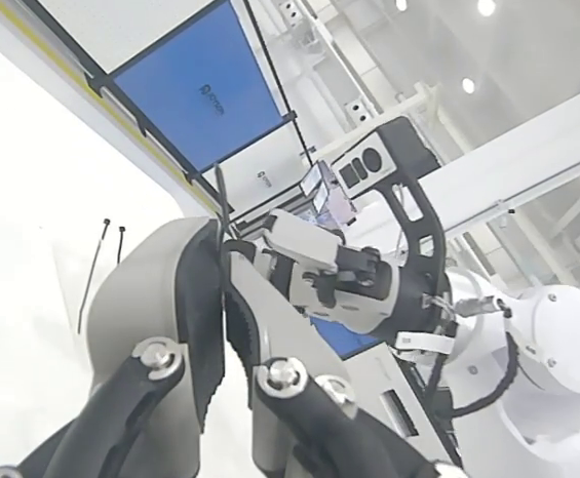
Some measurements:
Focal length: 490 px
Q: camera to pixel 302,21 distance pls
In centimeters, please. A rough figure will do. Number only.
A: 511
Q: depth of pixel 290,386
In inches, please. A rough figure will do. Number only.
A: 3
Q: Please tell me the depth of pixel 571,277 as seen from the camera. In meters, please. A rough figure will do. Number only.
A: 4.75
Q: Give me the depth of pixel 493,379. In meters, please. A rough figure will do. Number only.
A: 0.34
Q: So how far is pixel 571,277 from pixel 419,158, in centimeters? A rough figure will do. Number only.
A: 508
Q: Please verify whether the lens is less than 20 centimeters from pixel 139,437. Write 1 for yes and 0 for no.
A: 1
